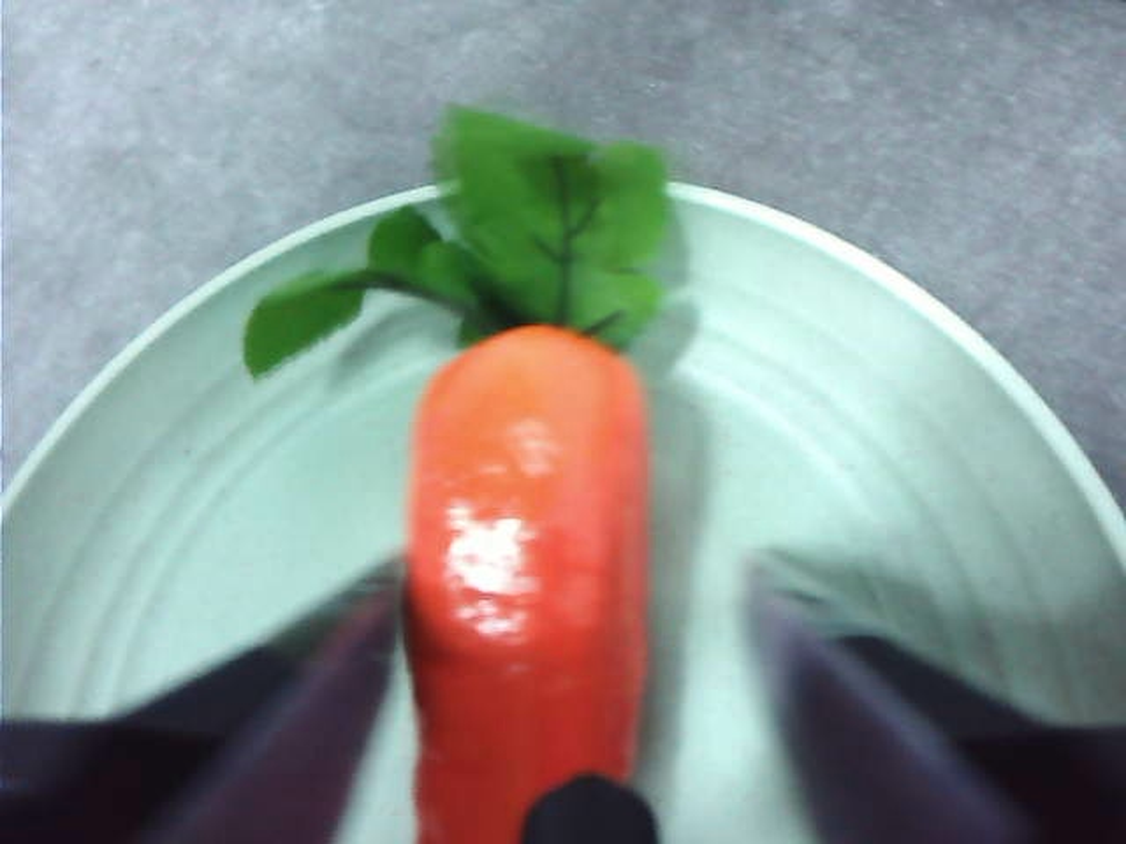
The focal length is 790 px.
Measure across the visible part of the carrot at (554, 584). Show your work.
True size ≈ 3.7 cm
Opposite edges: (407, 584), (646, 584)
Apparent size = 646 - 407 = 239 px
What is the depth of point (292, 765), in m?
0.091
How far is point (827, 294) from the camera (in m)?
0.143
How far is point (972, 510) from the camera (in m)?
0.137
